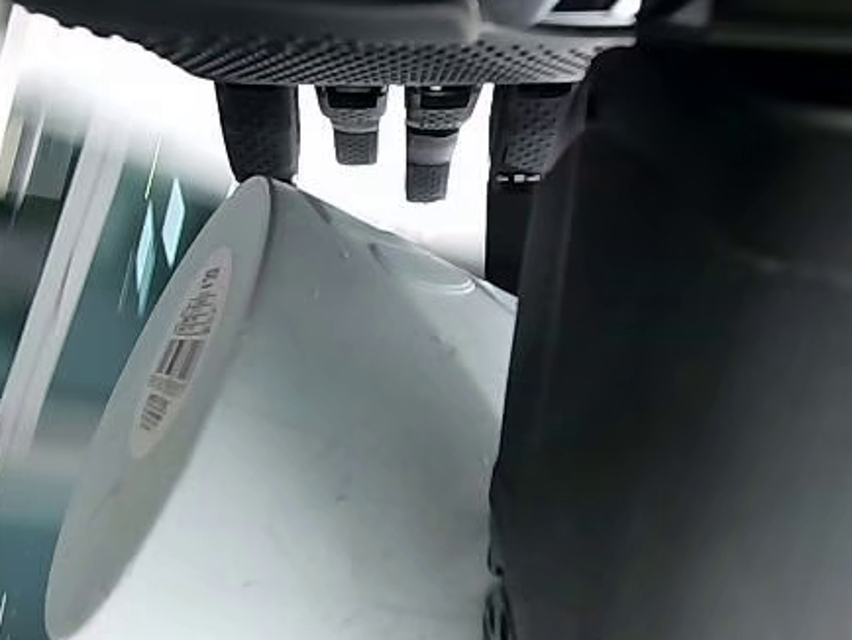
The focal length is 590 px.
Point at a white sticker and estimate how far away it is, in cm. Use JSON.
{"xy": [201, 309], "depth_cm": 9.8}
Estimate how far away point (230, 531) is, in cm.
7.3
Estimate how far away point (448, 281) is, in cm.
9.3
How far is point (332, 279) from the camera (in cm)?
8.6
